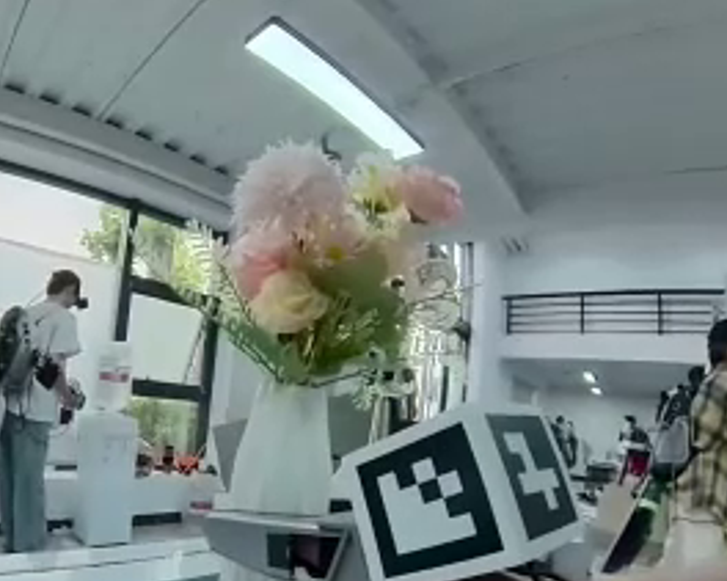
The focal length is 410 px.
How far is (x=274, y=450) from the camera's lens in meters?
0.237

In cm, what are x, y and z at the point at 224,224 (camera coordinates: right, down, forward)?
(-115.2, -60.9, 355.7)

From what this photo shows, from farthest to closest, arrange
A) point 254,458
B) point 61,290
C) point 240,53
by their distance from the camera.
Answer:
point 240,53, point 61,290, point 254,458

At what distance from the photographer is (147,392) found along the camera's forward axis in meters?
2.919

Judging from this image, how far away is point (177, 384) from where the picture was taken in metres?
3.164

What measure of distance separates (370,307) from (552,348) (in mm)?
8256

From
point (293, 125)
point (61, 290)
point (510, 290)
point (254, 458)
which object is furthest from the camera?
point (510, 290)

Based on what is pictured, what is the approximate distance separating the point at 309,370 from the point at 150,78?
268.5 centimetres

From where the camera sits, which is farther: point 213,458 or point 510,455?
point 213,458

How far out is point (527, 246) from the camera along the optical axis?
332.10 inches

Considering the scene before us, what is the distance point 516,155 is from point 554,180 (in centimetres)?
45.0

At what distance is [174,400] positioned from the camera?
3.125 meters

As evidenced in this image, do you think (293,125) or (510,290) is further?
(510,290)

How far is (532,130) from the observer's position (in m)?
2.830

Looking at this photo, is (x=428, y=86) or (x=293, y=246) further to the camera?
(x=428, y=86)

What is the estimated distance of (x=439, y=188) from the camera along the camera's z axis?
27.0 centimetres

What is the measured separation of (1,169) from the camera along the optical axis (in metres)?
2.201

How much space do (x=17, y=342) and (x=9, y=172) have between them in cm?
156.9

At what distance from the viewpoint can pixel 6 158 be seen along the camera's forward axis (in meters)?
2.205

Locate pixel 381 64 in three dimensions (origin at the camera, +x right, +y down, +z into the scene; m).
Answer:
(0.145, -1.198, 2.305)

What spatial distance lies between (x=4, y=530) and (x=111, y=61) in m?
2.676

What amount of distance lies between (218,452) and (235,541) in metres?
2.418

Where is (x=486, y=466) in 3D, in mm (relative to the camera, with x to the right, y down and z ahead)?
(48, 61, 149)
